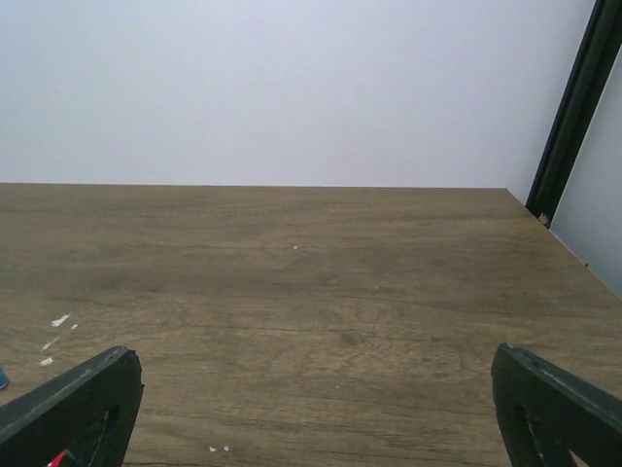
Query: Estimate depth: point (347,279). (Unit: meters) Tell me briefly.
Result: The estimated depth of point (347,279) from the camera is 0.369m.
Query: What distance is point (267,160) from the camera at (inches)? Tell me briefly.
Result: From where the picture was taken, point (267,160) is about 21.4in away.
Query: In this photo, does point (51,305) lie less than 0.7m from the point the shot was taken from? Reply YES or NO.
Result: YES.
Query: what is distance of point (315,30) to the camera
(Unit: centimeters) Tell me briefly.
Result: Along the camera's viewing axis, point (315,30) is 46.1cm out.
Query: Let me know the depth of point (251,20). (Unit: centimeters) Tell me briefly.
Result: In this image, the depth of point (251,20) is roughly 45.7cm.
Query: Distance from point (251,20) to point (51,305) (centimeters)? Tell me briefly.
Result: Point (251,20) lies at a distance from point (51,305) of about 38.0cm.
